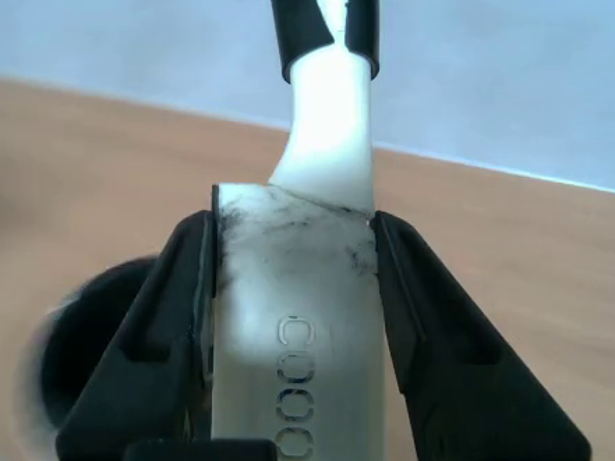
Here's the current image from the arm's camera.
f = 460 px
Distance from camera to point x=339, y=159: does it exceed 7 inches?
No

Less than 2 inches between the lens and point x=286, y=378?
No

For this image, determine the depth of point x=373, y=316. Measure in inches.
4.6 inches

